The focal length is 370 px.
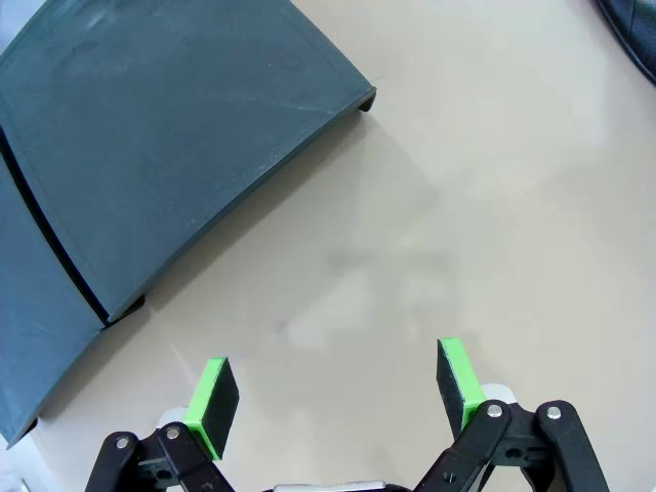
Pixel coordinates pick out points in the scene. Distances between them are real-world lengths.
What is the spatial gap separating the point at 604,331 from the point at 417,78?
23.3cm

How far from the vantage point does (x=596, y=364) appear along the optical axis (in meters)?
0.212

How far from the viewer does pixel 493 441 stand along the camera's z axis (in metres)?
0.080

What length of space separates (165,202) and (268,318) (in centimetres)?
10.5

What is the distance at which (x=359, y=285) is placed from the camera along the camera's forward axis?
0.246 m

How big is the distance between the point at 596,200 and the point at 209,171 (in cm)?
26.5

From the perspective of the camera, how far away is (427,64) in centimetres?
25.3

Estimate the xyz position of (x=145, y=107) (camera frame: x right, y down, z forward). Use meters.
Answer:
(-0.113, -0.089, 0.197)

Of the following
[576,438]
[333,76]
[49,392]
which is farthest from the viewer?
[49,392]

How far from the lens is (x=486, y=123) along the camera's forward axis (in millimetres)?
242

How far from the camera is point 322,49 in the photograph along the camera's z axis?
0.634ft

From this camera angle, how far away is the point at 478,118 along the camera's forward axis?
24.3 centimetres

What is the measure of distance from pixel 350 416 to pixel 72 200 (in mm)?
237

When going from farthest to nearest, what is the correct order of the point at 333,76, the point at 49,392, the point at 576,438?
the point at 49,392
the point at 333,76
the point at 576,438

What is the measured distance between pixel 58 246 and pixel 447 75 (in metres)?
0.305

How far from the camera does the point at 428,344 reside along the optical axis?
23.5 centimetres

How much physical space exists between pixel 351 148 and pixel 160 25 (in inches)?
6.21

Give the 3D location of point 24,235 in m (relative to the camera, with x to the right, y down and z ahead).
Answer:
(-0.219, -0.012, 0.203)

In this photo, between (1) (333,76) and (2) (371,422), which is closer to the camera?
(1) (333,76)

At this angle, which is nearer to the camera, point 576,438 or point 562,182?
point 576,438

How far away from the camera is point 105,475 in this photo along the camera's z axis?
2.78 inches

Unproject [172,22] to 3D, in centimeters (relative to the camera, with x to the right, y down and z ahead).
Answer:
(-10.0, -14.7, 19.0)

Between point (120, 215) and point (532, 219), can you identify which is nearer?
point (120, 215)
